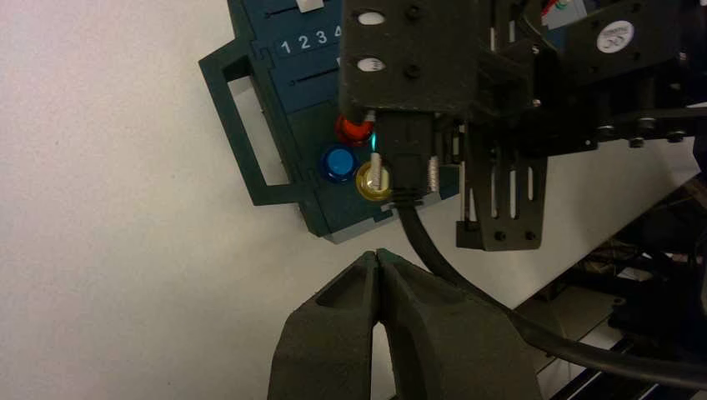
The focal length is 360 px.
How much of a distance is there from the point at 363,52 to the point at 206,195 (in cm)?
27.9

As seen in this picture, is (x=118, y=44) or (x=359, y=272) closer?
(x=359, y=272)

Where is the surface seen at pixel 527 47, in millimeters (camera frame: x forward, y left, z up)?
(142, -69, 61)

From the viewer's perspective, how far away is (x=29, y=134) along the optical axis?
31.8 cm

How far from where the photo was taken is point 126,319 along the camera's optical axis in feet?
1.092

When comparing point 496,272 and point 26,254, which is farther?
point 496,272

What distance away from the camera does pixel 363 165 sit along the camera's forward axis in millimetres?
292

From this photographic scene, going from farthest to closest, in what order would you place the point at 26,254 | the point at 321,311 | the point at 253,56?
the point at 26,254 > the point at 253,56 > the point at 321,311

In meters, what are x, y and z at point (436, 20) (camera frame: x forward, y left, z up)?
(0.116, -0.027, 0.059)

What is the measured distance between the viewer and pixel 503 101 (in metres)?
0.150

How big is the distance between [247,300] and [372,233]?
14.3 cm

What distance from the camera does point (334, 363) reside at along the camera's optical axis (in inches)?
2.73

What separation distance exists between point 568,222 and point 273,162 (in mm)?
357

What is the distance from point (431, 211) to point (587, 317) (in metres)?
0.359

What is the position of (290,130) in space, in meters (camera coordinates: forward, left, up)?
(0.282, 0.048, 0.056)

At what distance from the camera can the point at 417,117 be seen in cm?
12.2

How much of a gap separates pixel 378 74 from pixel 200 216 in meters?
0.285

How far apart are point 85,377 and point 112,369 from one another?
0.073 ft

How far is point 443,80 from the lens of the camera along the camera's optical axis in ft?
0.383

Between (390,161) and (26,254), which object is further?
(26,254)

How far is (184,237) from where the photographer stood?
34.5cm

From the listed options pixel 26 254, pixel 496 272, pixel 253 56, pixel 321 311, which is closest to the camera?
pixel 321 311

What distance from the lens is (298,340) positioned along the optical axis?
7.3 cm
